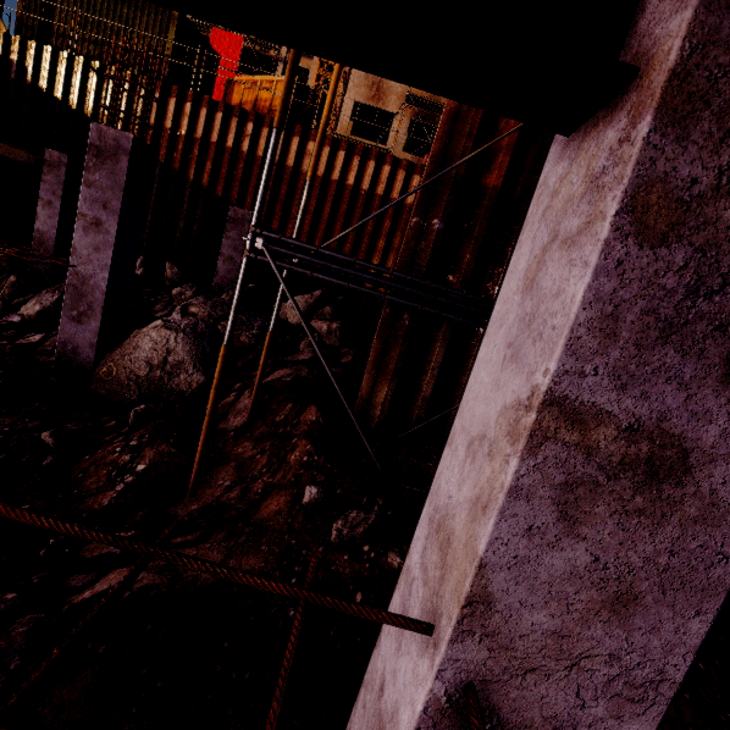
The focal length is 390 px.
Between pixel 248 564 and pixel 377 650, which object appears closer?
pixel 377 650

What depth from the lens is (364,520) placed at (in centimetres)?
328

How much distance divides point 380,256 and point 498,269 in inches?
322

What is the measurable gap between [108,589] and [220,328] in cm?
537

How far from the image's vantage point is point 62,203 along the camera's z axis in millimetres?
10742

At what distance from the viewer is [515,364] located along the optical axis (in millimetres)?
1056

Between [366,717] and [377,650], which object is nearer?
[366,717]

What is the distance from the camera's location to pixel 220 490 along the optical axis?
13.3 ft

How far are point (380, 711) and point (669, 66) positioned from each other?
6.36 feet

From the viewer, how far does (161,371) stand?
6.15 metres

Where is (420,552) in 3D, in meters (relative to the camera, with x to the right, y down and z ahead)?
(0.21, 0.69, 1.43)

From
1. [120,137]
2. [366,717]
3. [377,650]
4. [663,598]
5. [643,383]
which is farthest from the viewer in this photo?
[120,137]

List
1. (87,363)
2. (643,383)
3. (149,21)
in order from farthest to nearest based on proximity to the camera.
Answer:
1. (149,21)
2. (87,363)
3. (643,383)

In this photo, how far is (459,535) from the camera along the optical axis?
1093 mm

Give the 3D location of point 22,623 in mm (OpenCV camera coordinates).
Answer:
(-2121, 1600, 2476)

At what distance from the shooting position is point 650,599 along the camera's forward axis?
93cm

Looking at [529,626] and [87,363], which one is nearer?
[529,626]

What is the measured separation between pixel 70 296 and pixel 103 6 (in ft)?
45.6

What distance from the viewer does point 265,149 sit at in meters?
12.5

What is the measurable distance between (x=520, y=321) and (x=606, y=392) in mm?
334

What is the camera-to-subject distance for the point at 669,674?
96 cm

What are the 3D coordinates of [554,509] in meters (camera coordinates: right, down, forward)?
(0.44, 0.34, 0.90)

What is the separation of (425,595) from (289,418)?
3.93 meters
